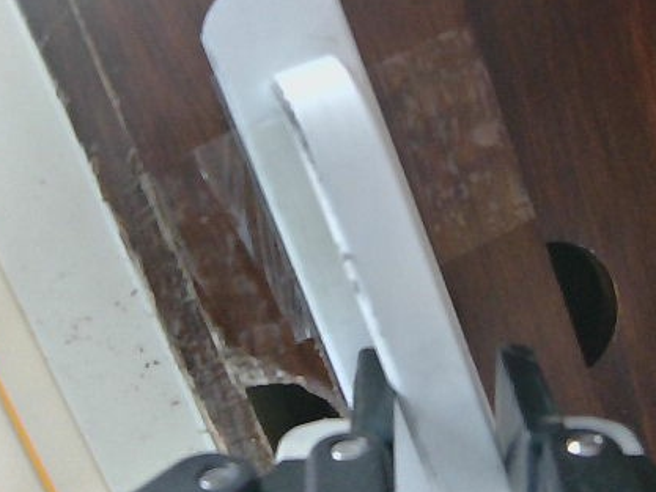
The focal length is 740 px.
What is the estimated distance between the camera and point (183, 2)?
165 millimetres

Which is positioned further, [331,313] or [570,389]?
[570,389]

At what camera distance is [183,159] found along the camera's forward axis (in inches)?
6.74

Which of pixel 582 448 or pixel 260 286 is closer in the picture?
pixel 582 448

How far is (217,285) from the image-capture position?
0.582ft

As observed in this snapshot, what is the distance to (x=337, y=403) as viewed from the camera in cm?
18.7

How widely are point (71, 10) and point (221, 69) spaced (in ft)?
0.127

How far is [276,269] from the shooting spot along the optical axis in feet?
0.577

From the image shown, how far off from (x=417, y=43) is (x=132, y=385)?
10.8 cm

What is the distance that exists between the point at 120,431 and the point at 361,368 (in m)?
0.074

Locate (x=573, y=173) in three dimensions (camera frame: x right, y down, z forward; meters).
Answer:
(0.064, -0.019, 0.188)

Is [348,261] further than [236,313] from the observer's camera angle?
No

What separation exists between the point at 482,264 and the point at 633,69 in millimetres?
66

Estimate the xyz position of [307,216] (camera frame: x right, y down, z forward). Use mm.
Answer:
(-4, -6, 155)

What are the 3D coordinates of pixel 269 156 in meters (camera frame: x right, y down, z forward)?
(-0.012, -0.019, 0.155)

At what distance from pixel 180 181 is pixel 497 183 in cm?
7.7

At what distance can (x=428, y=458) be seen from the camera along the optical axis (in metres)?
0.144

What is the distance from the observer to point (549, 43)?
0.181 metres

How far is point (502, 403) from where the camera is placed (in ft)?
0.459

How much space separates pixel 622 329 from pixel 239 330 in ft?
0.336

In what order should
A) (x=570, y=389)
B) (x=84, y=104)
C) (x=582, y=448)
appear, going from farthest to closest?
(x=570, y=389)
(x=84, y=104)
(x=582, y=448)

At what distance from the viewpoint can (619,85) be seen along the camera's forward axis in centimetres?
18.6

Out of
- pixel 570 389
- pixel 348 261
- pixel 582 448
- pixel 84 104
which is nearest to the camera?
pixel 582 448
